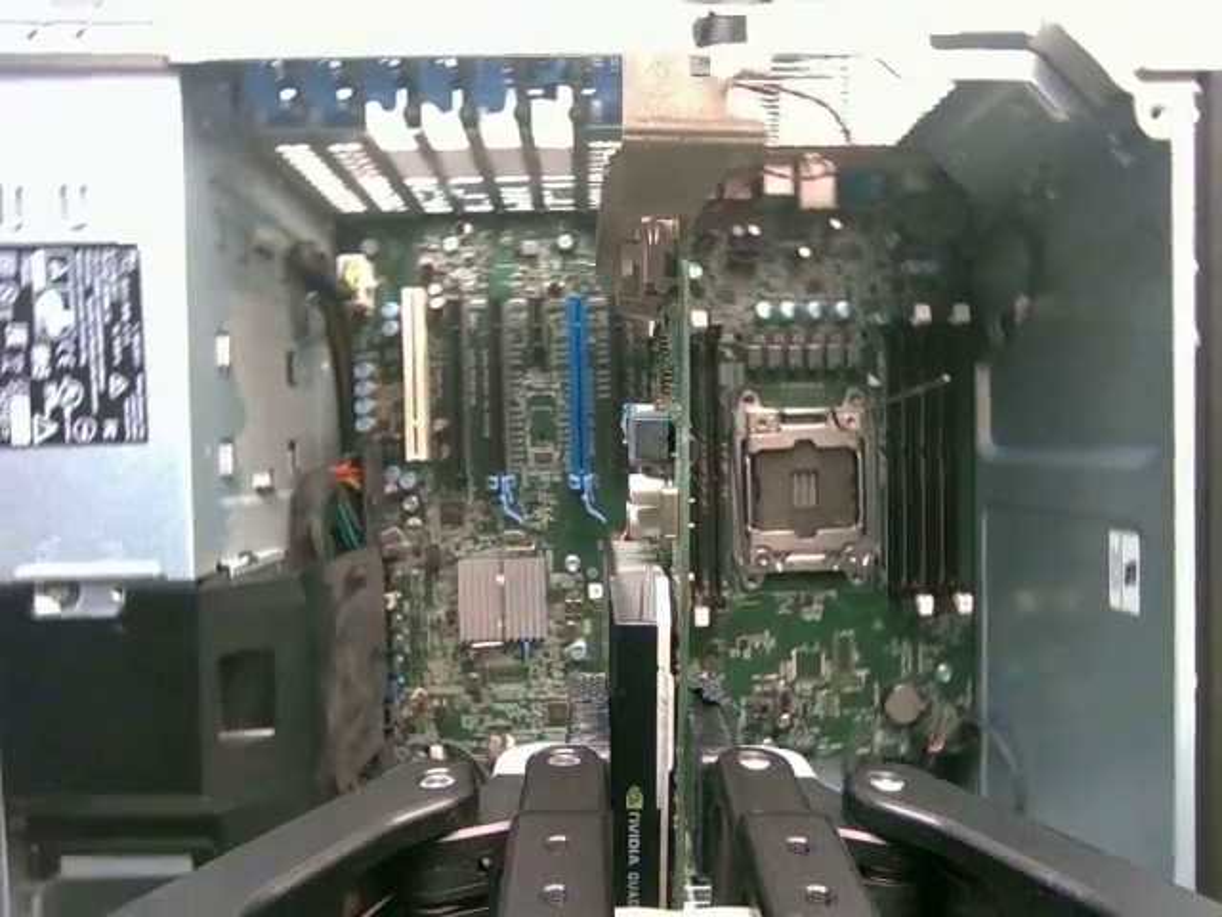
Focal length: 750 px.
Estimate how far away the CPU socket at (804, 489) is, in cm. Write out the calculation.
Real size ≈ 8.5 cm
Opposite edges: (803, 408), (806, 573)
Size in pixels = sqrt((806 - 803)^2 + (573 - 408)^2) = 165 px
Depth = focal length * real size / size in pixels = 750 * 8.5 / 165 = 38.6 cm
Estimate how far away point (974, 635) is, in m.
0.40
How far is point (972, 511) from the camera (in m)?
0.39
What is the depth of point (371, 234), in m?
0.38
